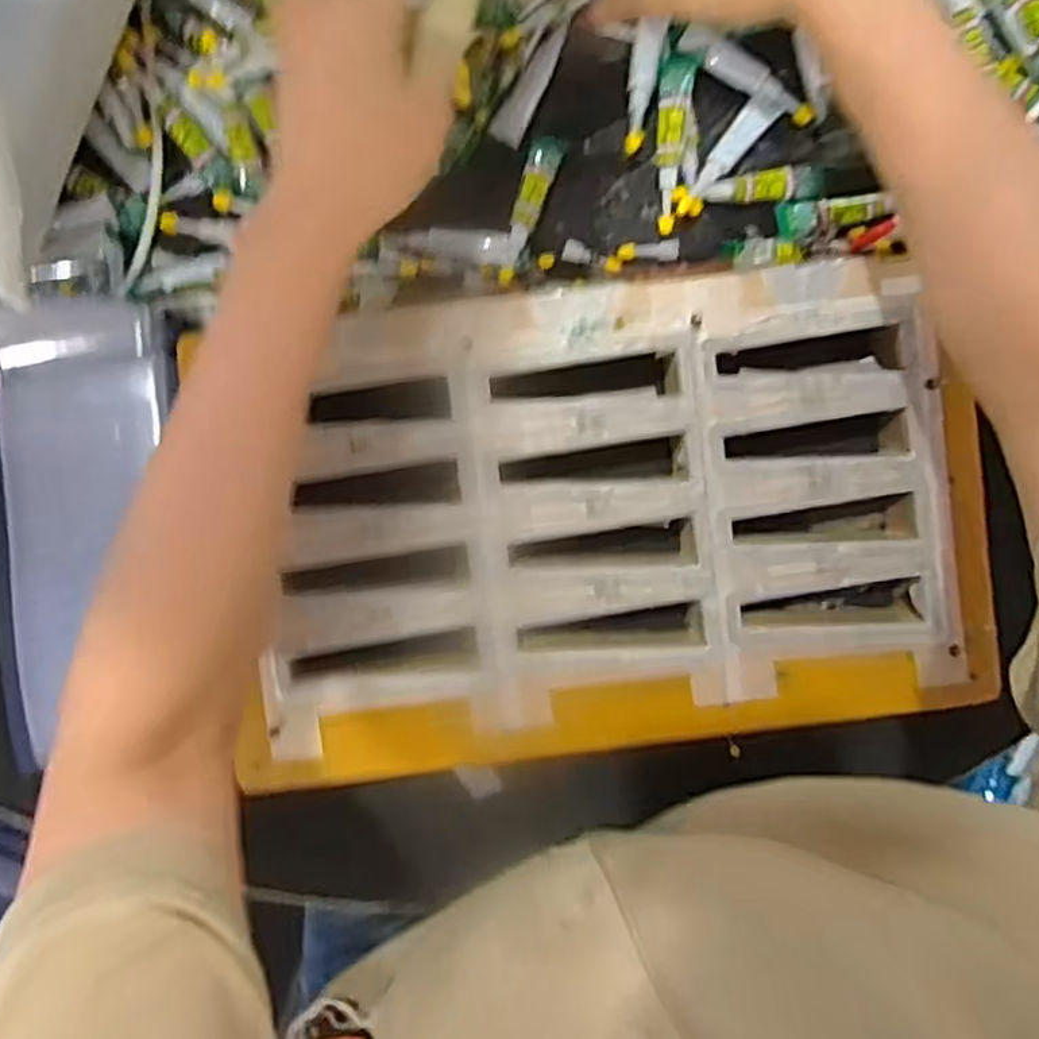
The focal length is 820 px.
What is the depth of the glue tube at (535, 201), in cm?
41.6
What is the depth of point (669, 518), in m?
0.390
